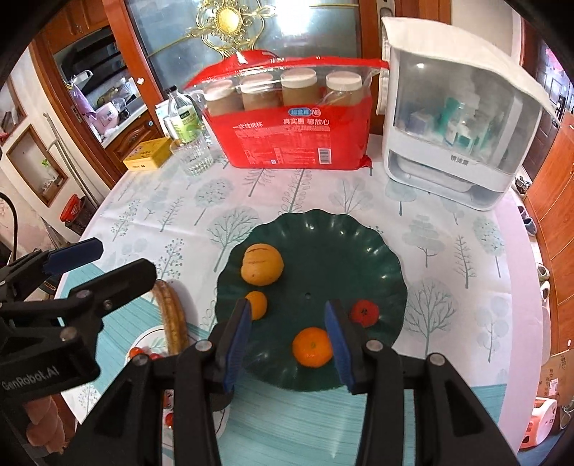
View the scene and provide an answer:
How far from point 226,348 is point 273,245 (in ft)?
0.799

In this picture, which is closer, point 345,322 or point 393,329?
point 345,322

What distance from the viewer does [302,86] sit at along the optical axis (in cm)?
25.8

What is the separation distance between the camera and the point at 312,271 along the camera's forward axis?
0.292 metres

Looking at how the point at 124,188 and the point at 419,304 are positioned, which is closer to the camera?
the point at 419,304

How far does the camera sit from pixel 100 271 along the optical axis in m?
0.366

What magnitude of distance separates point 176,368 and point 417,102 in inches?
16.02

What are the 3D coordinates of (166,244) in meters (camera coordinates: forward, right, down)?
(0.371, -0.230, -0.004)

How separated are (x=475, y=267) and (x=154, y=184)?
724mm

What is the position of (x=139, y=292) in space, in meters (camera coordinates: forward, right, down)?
(0.096, -0.080, 0.025)

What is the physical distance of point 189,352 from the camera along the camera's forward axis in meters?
0.071

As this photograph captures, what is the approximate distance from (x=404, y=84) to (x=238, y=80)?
0.835 feet

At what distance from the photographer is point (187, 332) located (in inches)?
10.95

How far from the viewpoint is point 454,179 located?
28.6 centimetres

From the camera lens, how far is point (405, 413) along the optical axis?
0.180m

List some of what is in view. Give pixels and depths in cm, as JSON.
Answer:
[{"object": "banana", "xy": [172, 315], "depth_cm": 26.0}, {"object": "red bag", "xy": [287, 142], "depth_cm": 35.6}]

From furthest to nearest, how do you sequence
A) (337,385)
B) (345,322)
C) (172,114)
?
(172,114), (337,385), (345,322)

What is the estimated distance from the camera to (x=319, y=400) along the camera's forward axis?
212 millimetres
